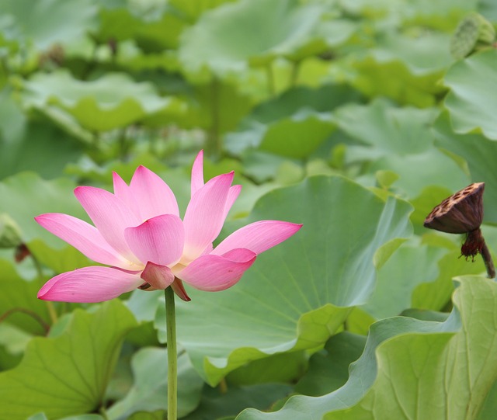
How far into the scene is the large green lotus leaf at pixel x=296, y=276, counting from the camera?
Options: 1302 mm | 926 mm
1302 mm
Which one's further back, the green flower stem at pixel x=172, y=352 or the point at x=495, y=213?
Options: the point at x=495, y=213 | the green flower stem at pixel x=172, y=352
the point at x=495, y=213
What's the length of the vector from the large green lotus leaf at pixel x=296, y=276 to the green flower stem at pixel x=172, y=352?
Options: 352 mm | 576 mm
352 mm
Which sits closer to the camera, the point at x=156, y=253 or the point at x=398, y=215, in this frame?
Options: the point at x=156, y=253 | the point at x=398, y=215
the point at x=156, y=253
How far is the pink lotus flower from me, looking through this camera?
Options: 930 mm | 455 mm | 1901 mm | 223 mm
930 mm
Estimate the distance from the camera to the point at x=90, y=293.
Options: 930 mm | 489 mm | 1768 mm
930 mm
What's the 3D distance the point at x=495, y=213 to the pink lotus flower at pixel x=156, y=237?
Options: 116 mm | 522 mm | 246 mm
522 mm
